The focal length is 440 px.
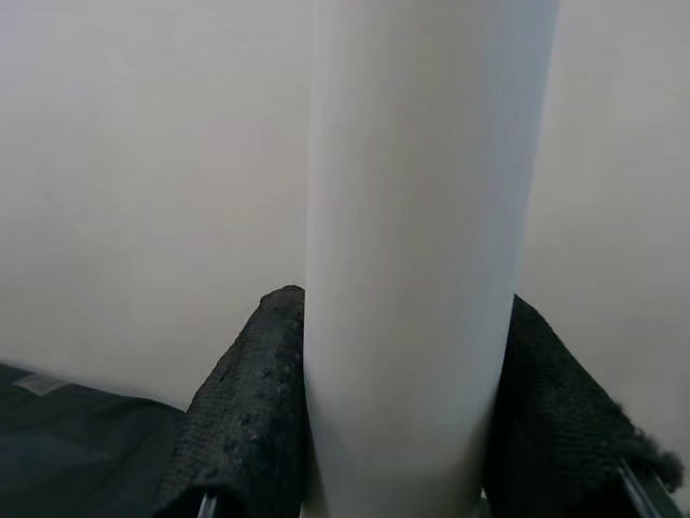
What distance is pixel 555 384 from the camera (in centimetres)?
6.1

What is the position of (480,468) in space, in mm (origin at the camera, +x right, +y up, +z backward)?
(21, -33, -69)

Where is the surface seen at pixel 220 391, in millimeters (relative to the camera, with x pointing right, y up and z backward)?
(-17, -18, -60)

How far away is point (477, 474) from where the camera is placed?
6.9 centimetres

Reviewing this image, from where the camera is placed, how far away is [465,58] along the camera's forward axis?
0.05 metres

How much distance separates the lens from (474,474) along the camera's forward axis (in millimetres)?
69

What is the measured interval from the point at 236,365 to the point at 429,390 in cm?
2.8

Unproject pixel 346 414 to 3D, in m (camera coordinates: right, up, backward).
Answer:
(0.000, -0.022, -0.063)

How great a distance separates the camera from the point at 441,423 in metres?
0.06

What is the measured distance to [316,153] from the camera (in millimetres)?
62

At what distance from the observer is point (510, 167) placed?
0.190ft

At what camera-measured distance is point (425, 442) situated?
62 mm

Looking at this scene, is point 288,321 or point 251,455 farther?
point 288,321

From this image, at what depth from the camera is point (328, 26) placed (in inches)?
2.28

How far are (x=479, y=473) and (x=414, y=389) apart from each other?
0.90 inches

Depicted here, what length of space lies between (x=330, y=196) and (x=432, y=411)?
3.3 cm

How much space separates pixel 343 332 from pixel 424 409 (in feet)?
0.05
